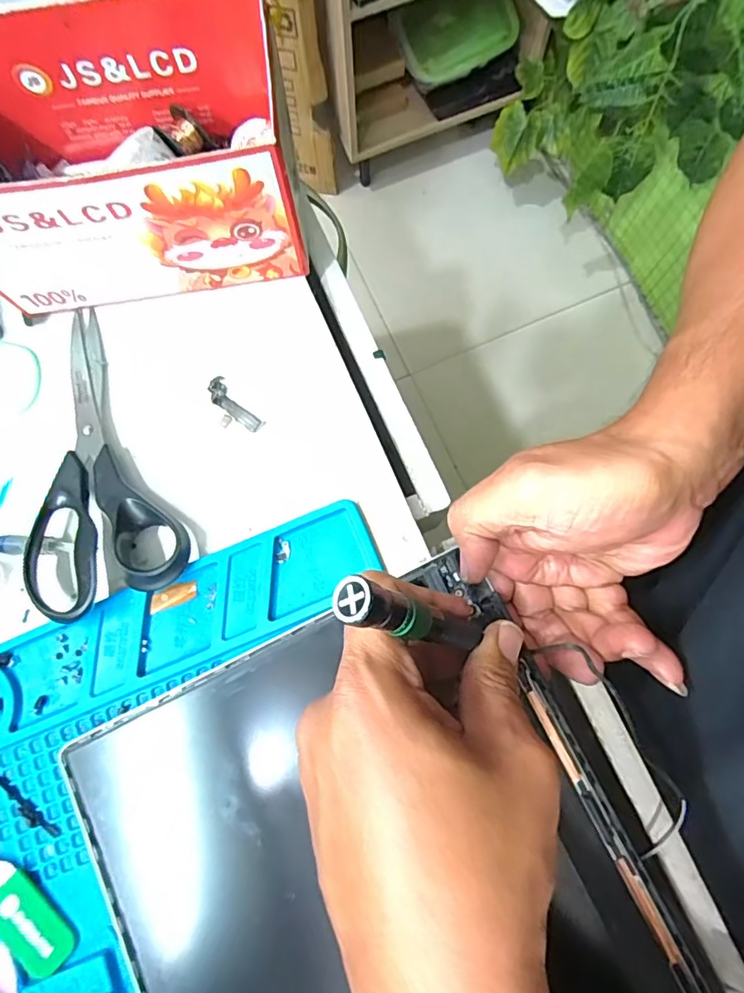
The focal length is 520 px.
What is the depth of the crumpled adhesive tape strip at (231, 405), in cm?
29.6
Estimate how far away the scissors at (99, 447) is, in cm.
28.5
